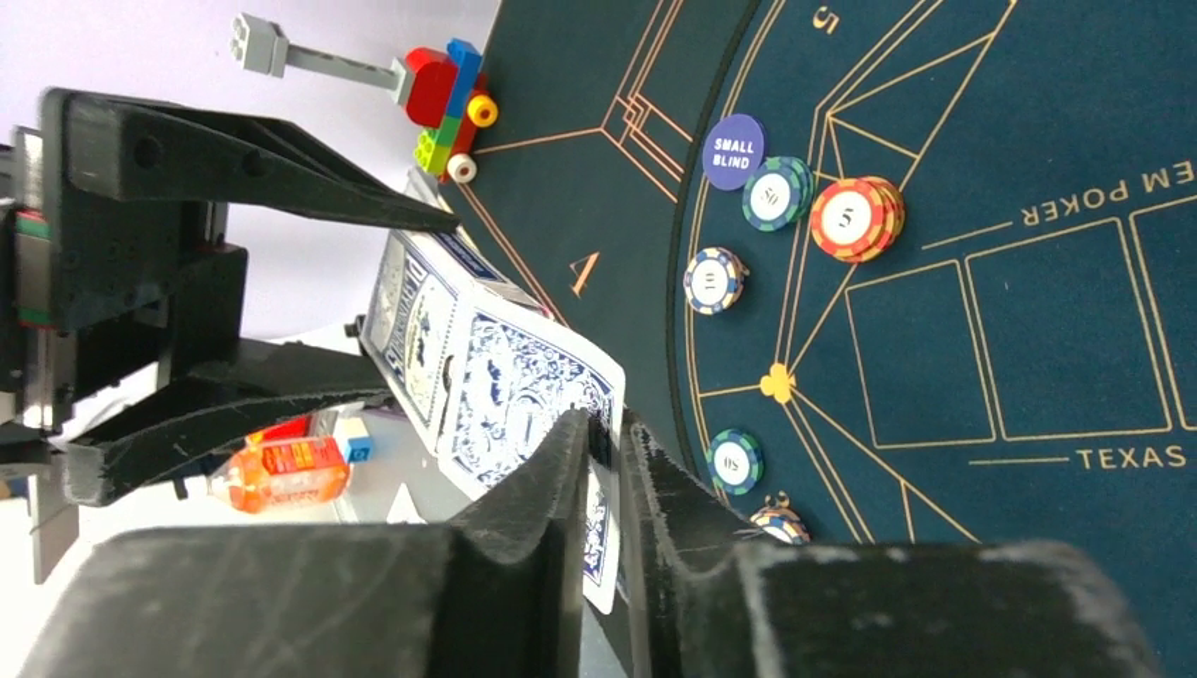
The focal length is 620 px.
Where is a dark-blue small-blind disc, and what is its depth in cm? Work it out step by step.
Position in the image: (734, 151)
Edge pixels: (707, 179), (758, 123)
Span in pixels = √((758 − 707)² + (179 − 123)²) = 76 px
Actual span ≈ 4.7 cm
Distance from the camera = focal length × actual span ÷ span in pixels = 620 × 4.7 ÷ 76 = 38.3 cm
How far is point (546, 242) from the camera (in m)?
0.554
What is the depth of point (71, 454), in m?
0.167
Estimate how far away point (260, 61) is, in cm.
47.6
